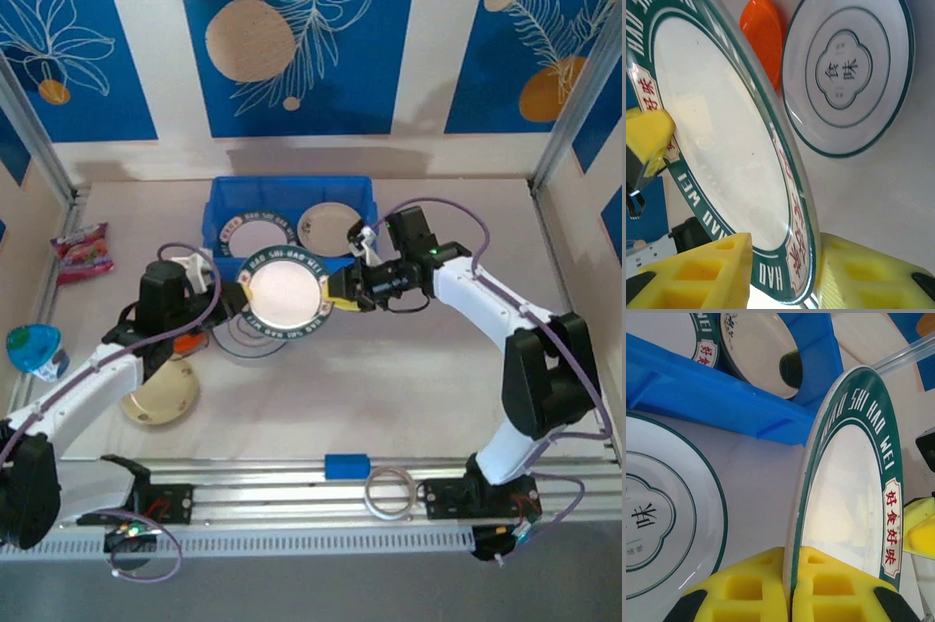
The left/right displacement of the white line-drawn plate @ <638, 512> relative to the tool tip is 5.0 inches to the left.
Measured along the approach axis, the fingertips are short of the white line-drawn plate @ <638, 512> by 4.0 inches.
